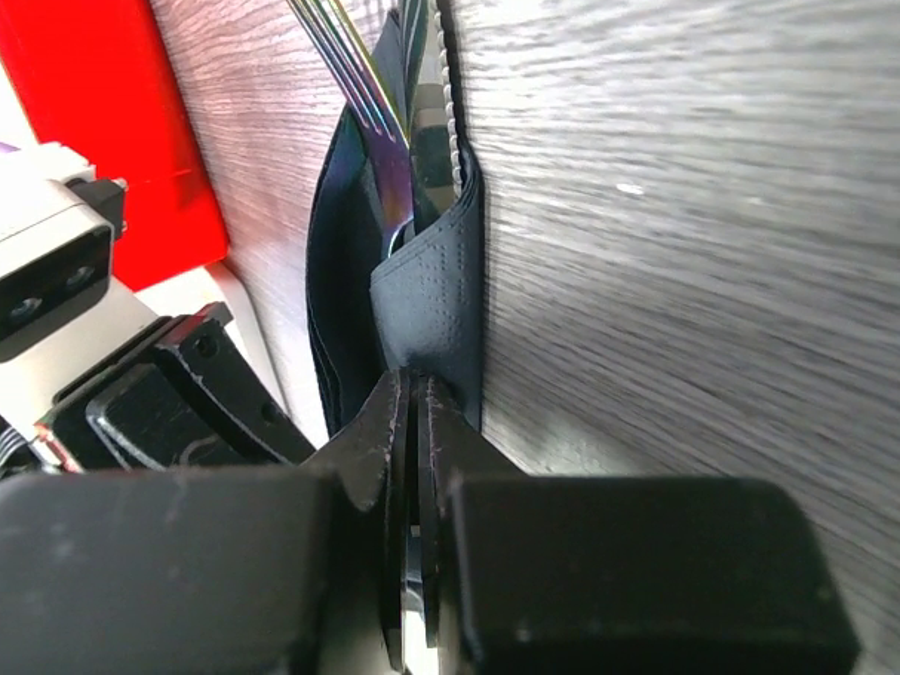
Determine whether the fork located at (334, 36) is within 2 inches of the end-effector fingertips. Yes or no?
no
